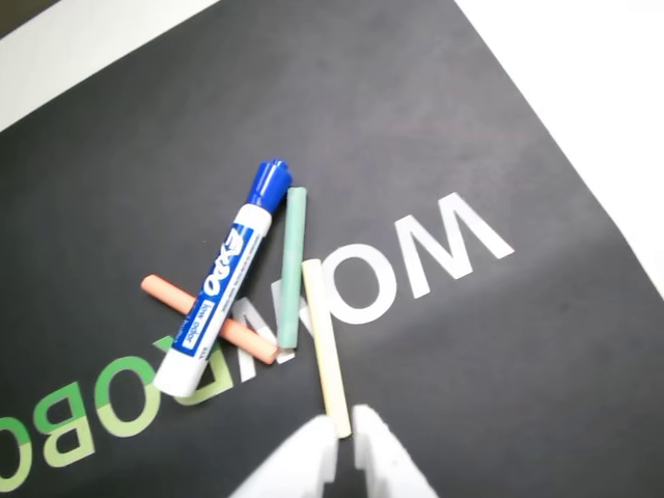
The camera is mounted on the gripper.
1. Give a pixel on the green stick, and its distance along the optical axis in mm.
x=293, y=265, 177 millimeters
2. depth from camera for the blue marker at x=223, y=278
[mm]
About 166 millimeters.
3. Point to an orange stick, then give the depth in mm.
x=164, y=294, 187 millimeters
